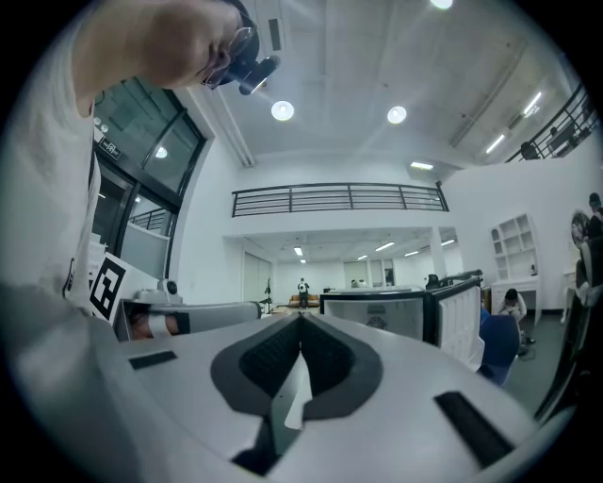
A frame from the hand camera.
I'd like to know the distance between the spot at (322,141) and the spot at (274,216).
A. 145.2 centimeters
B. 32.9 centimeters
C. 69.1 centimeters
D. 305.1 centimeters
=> D. 305.1 centimeters
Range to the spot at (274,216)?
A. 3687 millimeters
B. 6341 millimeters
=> A. 3687 millimeters
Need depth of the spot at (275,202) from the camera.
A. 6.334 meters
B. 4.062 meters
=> B. 4.062 meters
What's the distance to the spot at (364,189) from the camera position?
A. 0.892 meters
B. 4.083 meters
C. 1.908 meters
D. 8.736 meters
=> B. 4.083 meters
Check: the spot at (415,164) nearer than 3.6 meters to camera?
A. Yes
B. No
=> B. No
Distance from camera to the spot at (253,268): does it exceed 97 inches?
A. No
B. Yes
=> B. Yes
